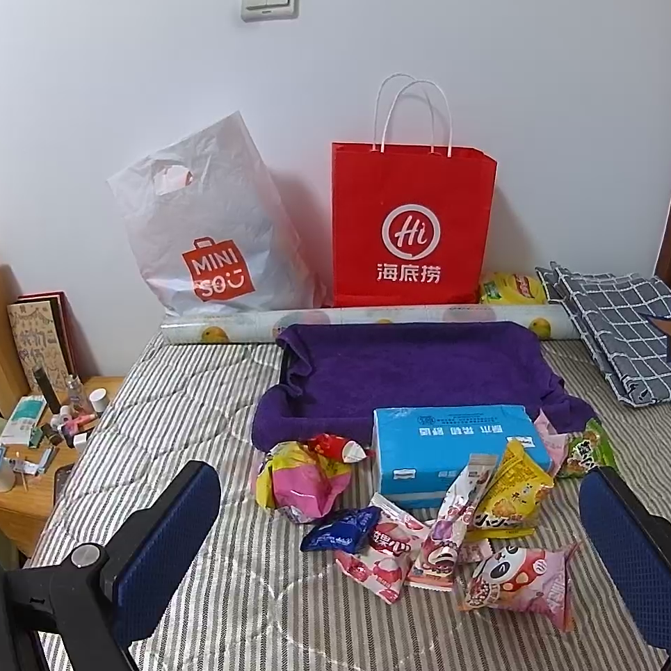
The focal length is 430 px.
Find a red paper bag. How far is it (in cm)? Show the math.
Pixel: (411, 208)
Opposite edges: (331, 193), (493, 191)
Size in pixels = sqrt((493 - 331)^2 + (193 - 191)^2) = 162 px
Physical size ≈ 22.9 cm
Distance from the camera = focal length * physical size / size in pixels = 430 * 22.9 / 162 = 60.8 cm
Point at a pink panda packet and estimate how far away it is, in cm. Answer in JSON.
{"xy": [381, 566], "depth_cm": 29.7}
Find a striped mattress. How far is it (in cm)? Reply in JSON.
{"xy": [272, 657], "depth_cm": 23.9}
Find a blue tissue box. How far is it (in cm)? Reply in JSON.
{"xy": [423, 447], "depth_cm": 36.6}
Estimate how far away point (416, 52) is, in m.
0.554
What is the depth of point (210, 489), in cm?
10.0
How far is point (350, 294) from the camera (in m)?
0.655
